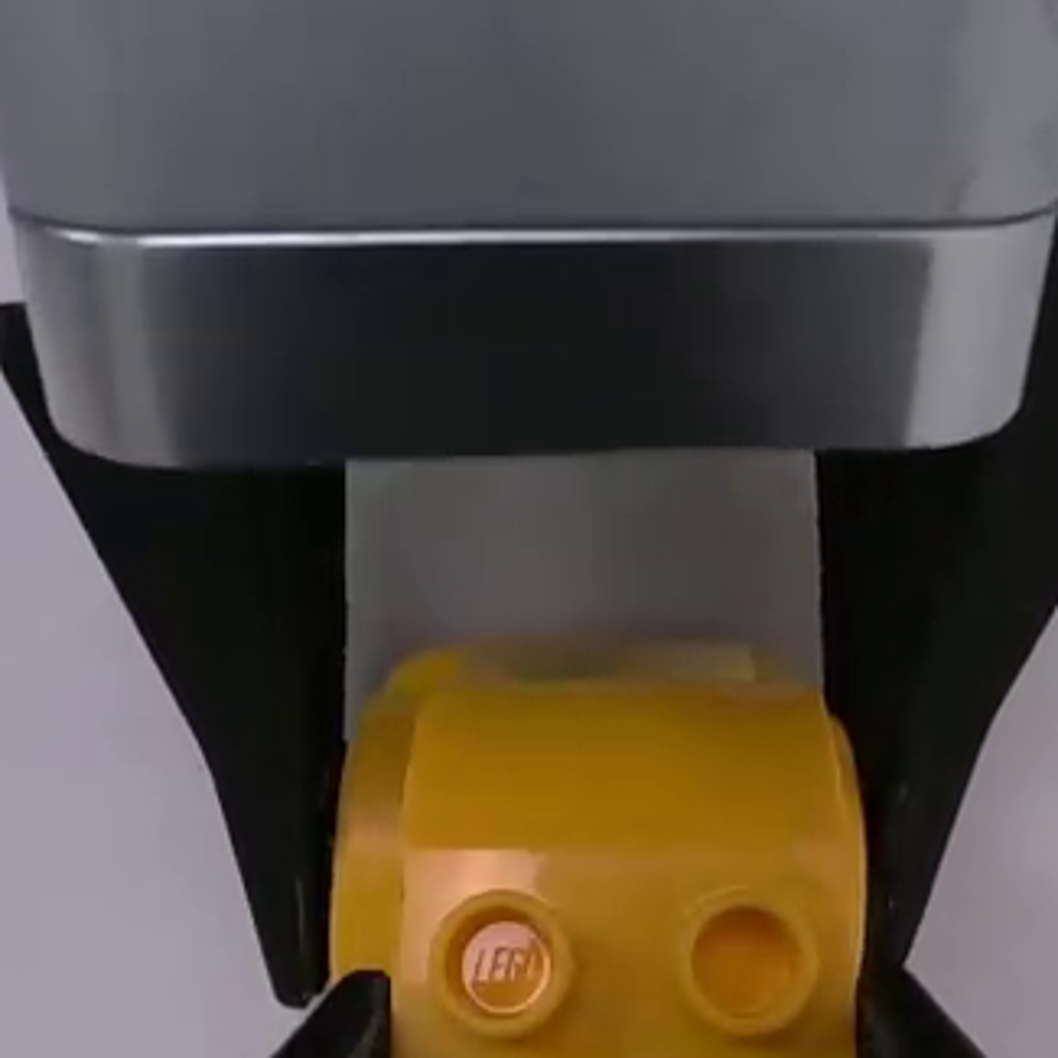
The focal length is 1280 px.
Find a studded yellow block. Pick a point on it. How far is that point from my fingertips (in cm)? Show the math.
Where the fingertips would meet: pixel (631, 1043), depth ≈ 9.5 cm
Studded yellow block: pixel (600, 851), depth ≈ 8.8 cm
Ahead = object depth − fingertip depth = 8.8 − 9.5 = -0.7 cm
Right of the fingertips ≈ -0.2 cm
Down from the fingertips ≈ -1.6 cm
Distance = √(ahead² + right² + down²) = √((-0.7)² + (-0.2)² + (-1.6)²) = 1.8 cm
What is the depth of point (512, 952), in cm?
8.5
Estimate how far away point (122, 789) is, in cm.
16.1
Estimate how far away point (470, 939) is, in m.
0.09
